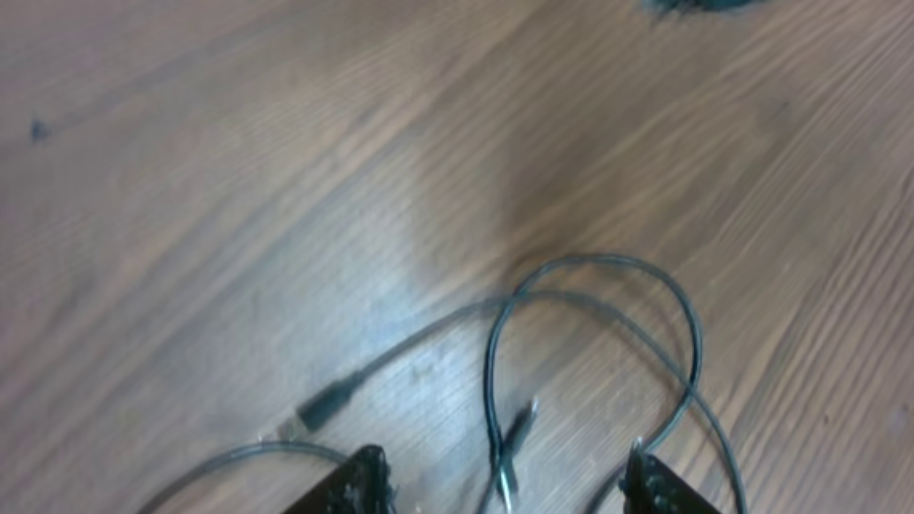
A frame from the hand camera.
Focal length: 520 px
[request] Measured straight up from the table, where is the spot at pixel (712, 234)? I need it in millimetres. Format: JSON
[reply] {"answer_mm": 0}
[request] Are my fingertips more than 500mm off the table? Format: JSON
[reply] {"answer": false}
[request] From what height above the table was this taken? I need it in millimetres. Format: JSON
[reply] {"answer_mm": 294}
